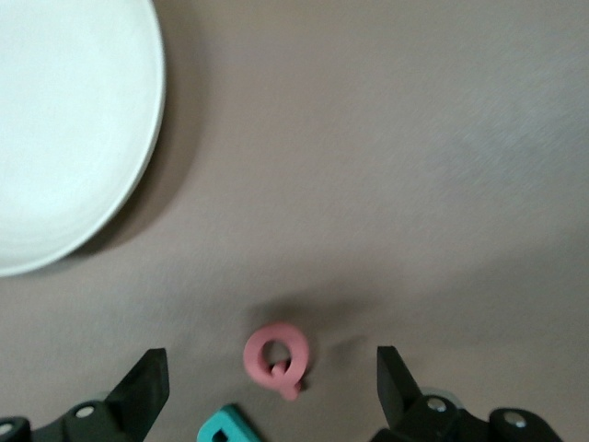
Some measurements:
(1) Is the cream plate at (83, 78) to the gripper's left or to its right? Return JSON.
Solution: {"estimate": "left"}
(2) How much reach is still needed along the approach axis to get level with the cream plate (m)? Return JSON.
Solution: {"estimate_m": 0.061}
